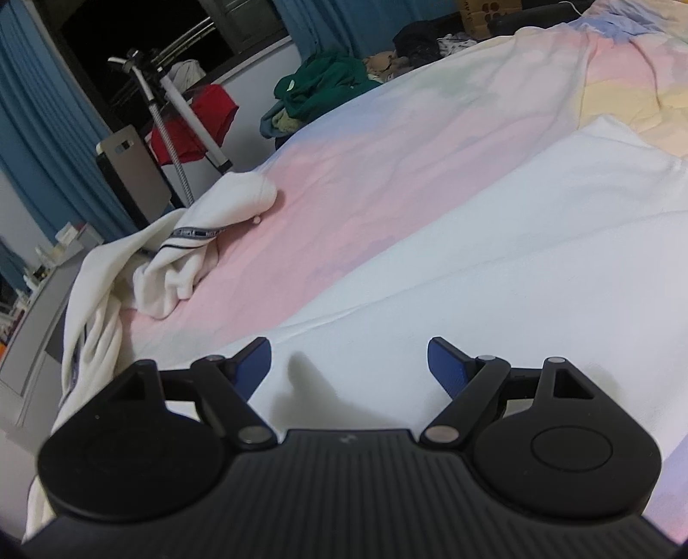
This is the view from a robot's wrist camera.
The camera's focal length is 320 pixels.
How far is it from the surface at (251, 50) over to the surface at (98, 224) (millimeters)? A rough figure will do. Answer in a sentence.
The surface at (98, 224) lies at a distance from the surface at (251, 50) of about 1432 millimetres.
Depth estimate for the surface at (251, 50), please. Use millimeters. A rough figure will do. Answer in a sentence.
The z-distance from the camera to the surface at (251, 50) is 1379 millimetres.
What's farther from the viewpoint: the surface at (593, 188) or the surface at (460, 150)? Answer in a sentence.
Of the surface at (593, 188) and the surface at (460, 150), the more remote from the camera is the surface at (460, 150).
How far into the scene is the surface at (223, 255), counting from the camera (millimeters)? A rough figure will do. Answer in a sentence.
The photo places the surface at (223, 255) at a depth of 416 millimetres.
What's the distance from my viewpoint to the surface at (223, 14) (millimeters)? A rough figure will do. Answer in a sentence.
The surface at (223, 14) is at a depth of 1285 millimetres.
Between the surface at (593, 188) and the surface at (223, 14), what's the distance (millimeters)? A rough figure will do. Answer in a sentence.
In the real scene, the surface at (593, 188) and the surface at (223, 14) are separated by 1986 millimetres, point to point.
